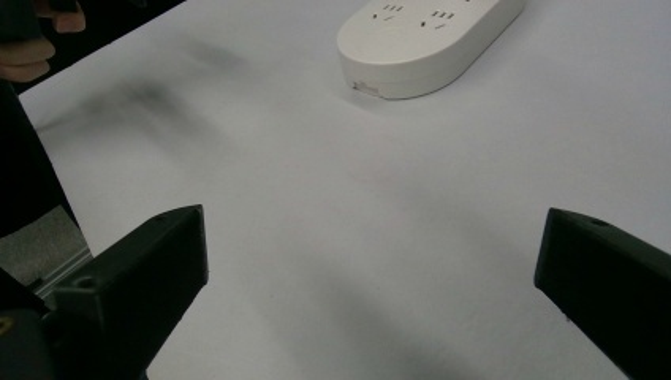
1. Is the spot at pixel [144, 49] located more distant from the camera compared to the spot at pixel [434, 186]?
yes
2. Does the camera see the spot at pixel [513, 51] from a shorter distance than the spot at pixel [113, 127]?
yes
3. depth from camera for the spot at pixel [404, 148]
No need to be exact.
Its depth is about 22 cm.
